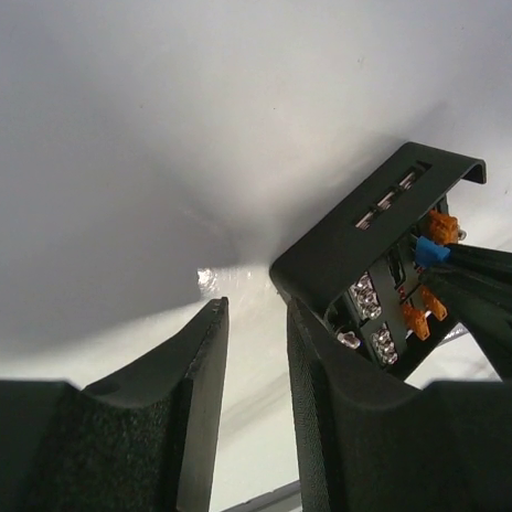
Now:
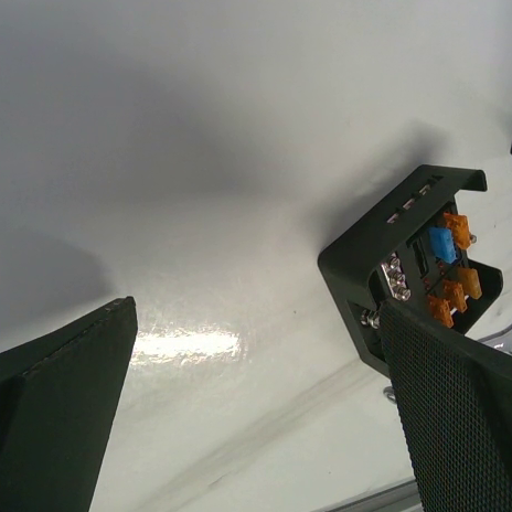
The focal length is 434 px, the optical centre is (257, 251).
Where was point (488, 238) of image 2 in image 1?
[496, 206]
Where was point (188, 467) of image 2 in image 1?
hidden
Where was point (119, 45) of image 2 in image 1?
out of view
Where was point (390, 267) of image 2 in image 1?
moved
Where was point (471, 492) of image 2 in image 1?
on the gripper
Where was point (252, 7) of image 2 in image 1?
out of view
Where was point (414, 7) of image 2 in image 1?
out of view
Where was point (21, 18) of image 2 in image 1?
out of view
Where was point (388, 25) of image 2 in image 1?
out of view
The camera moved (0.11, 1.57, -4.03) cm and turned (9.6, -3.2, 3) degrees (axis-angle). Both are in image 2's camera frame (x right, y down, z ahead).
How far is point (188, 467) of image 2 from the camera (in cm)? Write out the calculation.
Match in image 1: hidden, so can't triangulate
Depth ≈ 19.8 cm
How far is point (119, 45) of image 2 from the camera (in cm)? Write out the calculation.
Match in image 1: out of view, so can't triangulate
Depth ≈ 13.8 cm
